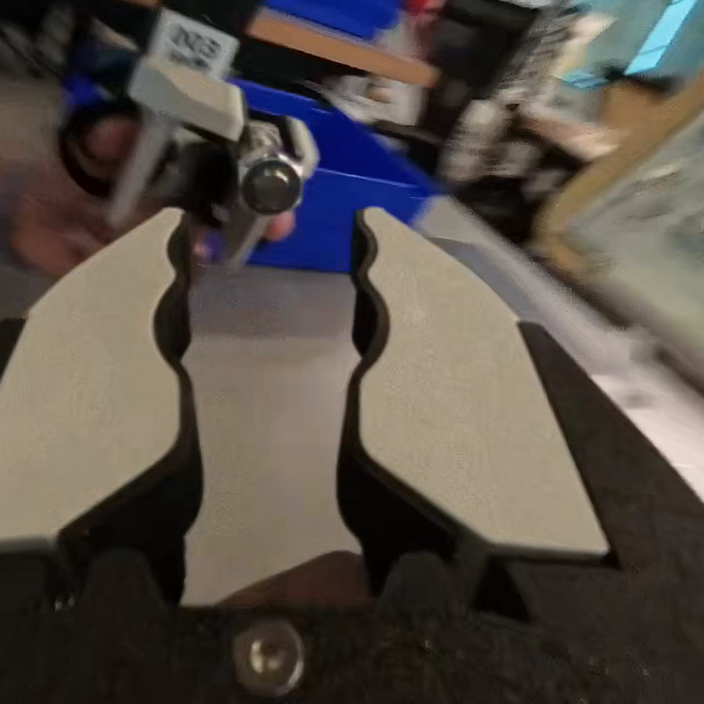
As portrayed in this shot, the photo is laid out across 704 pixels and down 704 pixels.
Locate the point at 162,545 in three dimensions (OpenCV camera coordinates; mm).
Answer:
(-25, 24, 77)

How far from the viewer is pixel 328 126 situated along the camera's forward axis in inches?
24.55

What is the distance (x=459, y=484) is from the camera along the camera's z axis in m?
0.074

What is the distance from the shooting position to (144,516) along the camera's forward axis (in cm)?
7.0

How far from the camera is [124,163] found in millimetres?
199

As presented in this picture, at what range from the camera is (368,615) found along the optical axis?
58 millimetres

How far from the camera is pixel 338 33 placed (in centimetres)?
89.7

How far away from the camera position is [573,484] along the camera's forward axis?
0.249 ft

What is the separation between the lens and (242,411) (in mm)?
349

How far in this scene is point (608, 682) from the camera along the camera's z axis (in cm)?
5.7

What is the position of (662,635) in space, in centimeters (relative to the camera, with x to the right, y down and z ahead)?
(2.8, 2.5, 6.4)
